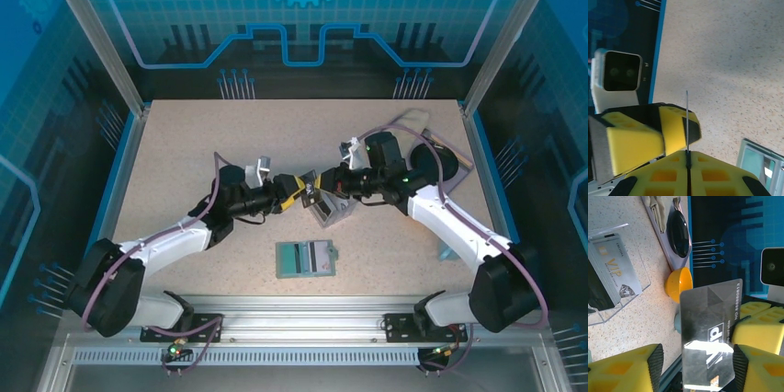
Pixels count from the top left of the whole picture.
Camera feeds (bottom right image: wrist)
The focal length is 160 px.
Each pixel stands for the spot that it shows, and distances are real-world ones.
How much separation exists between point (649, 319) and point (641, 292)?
0.151m

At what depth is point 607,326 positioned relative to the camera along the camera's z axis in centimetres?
27.6

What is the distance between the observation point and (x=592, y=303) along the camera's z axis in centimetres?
20.1

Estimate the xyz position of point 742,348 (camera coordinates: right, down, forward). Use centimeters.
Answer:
(2.9, 2.8, 7.9)

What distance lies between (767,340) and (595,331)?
24.6cm

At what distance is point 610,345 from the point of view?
281mm

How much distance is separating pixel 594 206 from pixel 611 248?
97 millimetres

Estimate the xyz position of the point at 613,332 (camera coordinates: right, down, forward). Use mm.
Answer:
(-128, 69, 286)

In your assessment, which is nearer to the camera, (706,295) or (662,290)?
(706,295)

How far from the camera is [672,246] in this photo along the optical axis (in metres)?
0.489

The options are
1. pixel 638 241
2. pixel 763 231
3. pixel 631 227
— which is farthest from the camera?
pixel 763 231

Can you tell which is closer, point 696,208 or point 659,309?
point 659,309

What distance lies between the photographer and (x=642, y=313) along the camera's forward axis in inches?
14.40

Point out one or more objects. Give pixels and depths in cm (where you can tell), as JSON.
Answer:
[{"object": "orange bowl", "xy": [678, 284], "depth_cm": 41.9}, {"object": "silvery grey credit card", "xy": [708, 330], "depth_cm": 10.1}, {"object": "clear plastic box", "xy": [597, 277]}, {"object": "black dish", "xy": [676, 230], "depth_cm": 50.4}]

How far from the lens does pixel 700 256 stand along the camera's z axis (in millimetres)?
735

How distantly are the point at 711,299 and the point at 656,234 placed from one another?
37.8cm

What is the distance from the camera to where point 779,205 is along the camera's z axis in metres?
0.606

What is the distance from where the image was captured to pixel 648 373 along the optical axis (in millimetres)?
71
